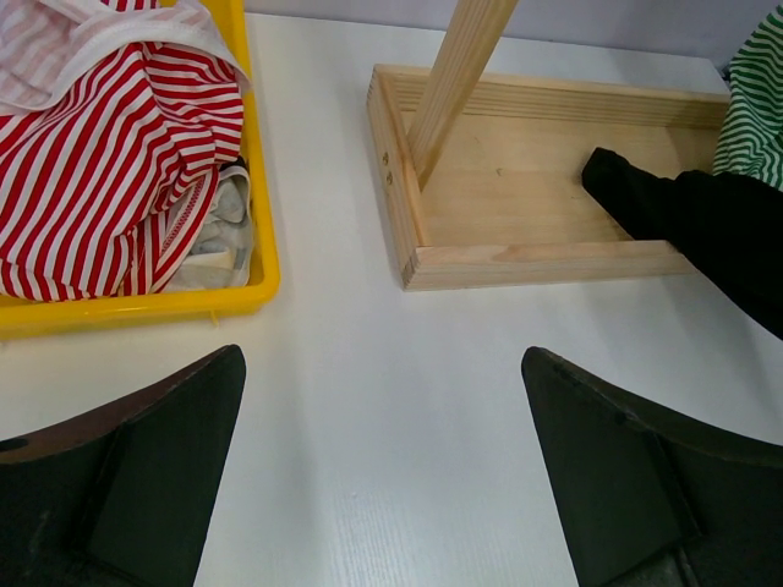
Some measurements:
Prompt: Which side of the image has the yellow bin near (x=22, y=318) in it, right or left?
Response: left

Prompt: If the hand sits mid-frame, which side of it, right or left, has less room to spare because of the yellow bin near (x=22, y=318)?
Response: left

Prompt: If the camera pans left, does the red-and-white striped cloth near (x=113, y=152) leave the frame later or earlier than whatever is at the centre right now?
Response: later

